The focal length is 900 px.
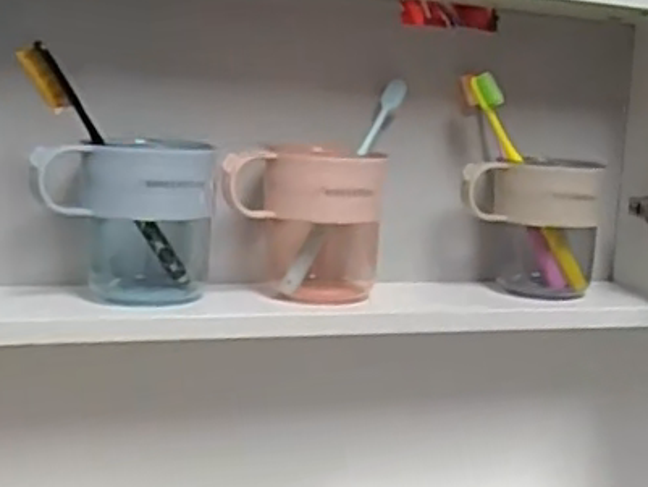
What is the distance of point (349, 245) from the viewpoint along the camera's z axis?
65.0 cm

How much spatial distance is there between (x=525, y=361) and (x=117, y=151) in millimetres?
435

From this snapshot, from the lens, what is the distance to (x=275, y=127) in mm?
742

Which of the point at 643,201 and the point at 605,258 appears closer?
the point at 643,201

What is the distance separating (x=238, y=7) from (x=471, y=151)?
0.691ft

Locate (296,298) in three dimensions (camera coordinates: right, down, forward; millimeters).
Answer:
(-18, 39, 646)

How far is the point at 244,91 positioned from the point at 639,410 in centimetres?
43.4

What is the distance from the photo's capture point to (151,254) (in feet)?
2.08

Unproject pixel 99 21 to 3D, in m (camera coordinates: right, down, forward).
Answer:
(-0.163, -0.164, 0.703)

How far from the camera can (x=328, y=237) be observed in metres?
0.65

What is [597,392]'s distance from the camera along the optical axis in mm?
789

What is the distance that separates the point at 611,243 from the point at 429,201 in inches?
6.69

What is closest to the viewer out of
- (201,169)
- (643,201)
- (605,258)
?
(201,169)

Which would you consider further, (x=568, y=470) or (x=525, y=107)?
(x=568, y=470)

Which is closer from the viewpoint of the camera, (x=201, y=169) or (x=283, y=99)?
(x=201, y=169)

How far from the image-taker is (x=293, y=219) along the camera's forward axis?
2.092 feet

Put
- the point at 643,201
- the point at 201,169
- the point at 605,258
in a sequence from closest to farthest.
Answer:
the point at 201,169, the point at 643,201, the point at 605,258

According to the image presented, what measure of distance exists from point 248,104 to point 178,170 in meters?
0.16

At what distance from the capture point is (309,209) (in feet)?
2.09

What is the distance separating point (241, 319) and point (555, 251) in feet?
0.78

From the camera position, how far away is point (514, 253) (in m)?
0.69

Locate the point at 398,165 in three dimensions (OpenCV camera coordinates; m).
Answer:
(0.060, -0.061, 0.714)

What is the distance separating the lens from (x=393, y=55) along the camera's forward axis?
70.5cm
